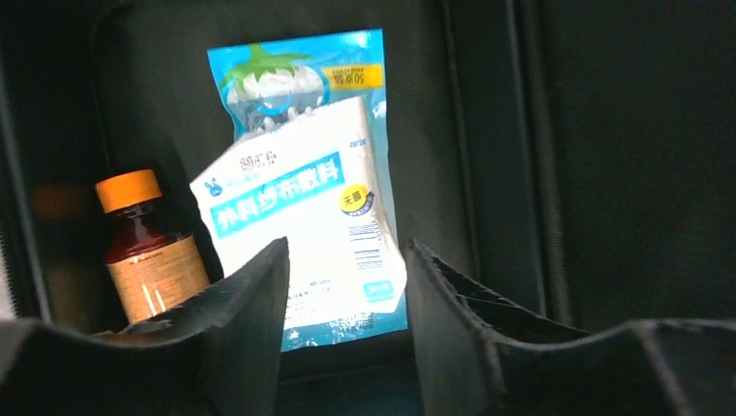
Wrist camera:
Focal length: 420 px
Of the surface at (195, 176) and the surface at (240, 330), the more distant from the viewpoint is the surface at (195, 176).
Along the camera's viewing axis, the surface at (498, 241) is 23.5 cm out.
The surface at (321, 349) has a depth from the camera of 26.3 cm.
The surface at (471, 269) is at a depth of 27.2 cm.
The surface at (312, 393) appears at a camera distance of 25.0 cm.
